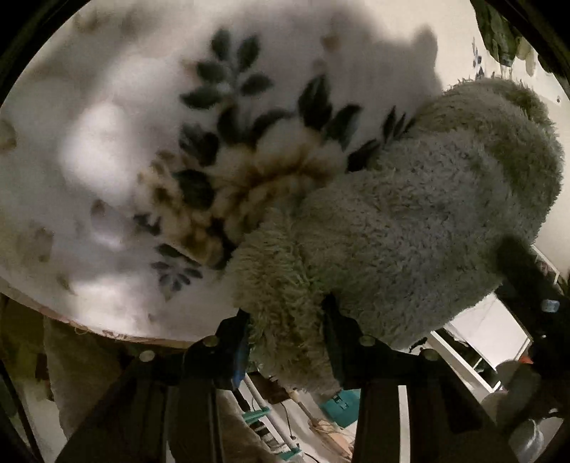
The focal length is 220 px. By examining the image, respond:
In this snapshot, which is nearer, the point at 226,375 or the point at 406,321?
the point at 226,375

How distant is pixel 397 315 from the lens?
9.0 cm

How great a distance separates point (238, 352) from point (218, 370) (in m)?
0.01

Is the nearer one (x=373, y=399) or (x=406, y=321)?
(x=373, y=399)

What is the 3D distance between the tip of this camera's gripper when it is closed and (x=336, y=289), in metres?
0.04

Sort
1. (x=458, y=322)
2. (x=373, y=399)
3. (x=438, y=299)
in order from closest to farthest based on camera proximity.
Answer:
(x=373, y=399) → (x=438, y=299) → (x=458, y=322)

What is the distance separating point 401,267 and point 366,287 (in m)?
0.02

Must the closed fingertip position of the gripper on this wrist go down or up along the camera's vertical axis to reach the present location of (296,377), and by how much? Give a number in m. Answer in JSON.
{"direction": "down", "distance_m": 0.034}

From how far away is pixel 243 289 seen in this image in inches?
4.12

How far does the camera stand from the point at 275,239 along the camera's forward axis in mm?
105

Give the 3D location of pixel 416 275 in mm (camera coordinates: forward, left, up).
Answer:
(87, -61, -16)

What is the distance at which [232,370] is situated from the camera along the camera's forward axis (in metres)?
0.06

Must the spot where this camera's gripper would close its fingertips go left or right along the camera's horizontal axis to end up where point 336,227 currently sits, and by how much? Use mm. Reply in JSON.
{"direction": "right", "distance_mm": 25}

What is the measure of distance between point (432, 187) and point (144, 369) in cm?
14.4

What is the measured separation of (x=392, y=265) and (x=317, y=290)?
0.122ft

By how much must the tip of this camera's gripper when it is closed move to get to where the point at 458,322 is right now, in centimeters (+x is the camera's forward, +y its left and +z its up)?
(143.8, -174.8, -77.8)

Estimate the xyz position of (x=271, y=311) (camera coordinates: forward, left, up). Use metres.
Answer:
(0.099, 0.006, -0.033)

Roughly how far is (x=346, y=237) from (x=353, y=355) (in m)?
0.05

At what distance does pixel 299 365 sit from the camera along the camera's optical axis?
0.313 feet

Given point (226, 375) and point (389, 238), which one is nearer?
point (226, 375)

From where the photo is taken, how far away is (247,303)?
10.2 centimetres

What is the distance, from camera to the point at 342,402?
1.31m

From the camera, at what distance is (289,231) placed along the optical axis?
4.24 inches

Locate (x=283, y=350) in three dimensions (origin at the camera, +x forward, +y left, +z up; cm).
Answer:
(9.7, 0.1, -5.3)

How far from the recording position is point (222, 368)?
64 millimetres

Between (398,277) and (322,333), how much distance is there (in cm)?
4.4

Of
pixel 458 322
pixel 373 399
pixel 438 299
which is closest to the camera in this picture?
pixel 373 399
